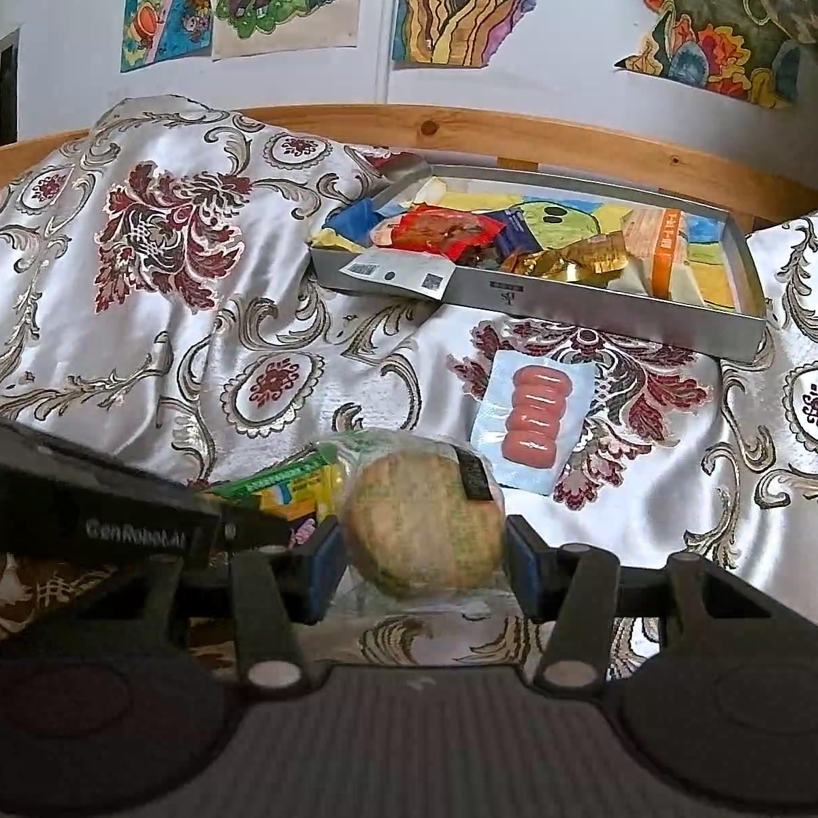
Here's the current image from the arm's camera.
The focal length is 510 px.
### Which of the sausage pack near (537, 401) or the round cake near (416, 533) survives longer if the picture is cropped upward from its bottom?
the sausage pack

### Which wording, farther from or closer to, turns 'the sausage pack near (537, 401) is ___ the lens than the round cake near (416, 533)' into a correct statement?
farther from

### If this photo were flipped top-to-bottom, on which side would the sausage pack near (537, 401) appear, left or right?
right

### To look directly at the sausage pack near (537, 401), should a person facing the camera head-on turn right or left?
left

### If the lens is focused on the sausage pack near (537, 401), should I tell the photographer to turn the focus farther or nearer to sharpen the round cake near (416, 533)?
nearer

